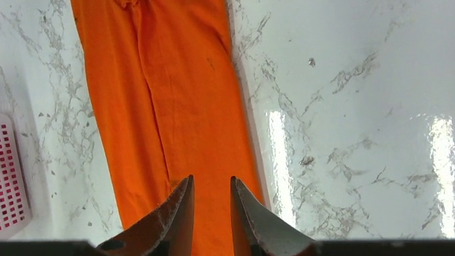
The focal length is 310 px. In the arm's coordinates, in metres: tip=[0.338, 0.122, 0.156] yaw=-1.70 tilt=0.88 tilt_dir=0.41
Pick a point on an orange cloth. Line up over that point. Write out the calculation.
Orange cloth: pixel (151, 15)
Where the gripper would land: (299, 145)
Gap right in the image: about -0.155 m
Gap up in the image: about 0.127 m
Image right, in the arm's axes = (cos(yaw), sin(yaw)) = (cos(-1.70), sin(-1.70)) = (-0.129, -0.992)
Image up, in the arm's axes = (-sin(yaw), cos(yaw)) = (0.992, -0.129)
Move = gap right * image right + gap up * image up = -0.155 * (-0.129, -0.992) + 0.127 * (0.992, -0.129) = (0.146, 0.137) m
Target = tip + move = (0.338, 0.122) + (0.146, 0.137) = (0.484, 0.259) m
Distance to move = sqrt(0.146^2 + 0.137^2) = 0.200 m
Lined up to begin with (within 0.02 m)? 0.200 >= 0.02, so no
